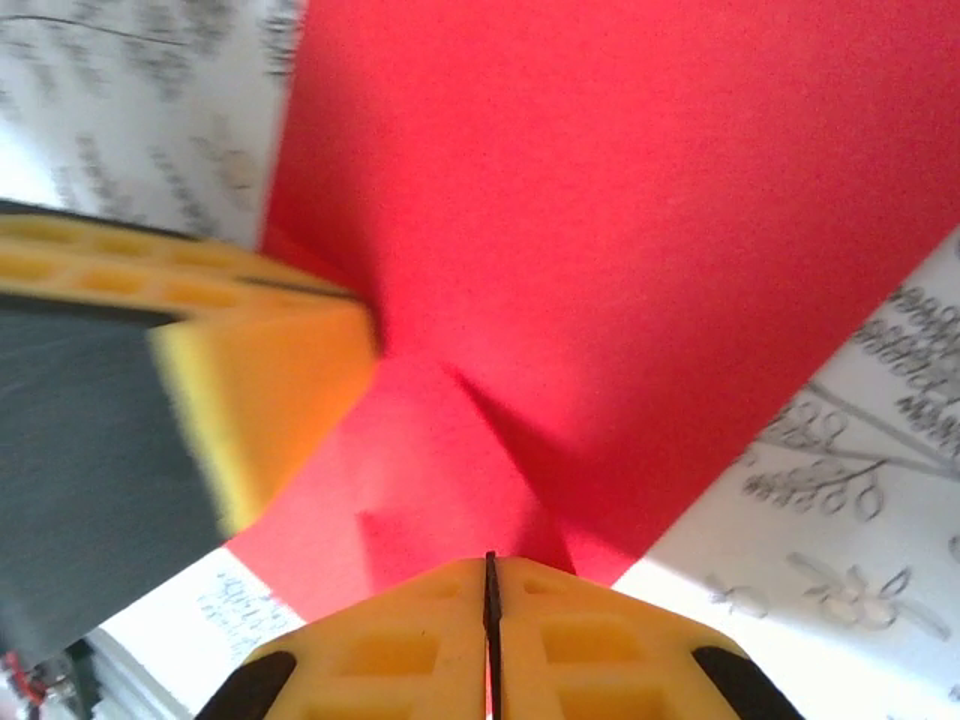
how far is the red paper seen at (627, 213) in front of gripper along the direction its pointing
1.0 cm.
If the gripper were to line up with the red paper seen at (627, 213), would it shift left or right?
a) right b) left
a
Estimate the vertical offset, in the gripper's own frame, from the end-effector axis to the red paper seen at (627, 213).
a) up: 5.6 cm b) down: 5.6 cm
a
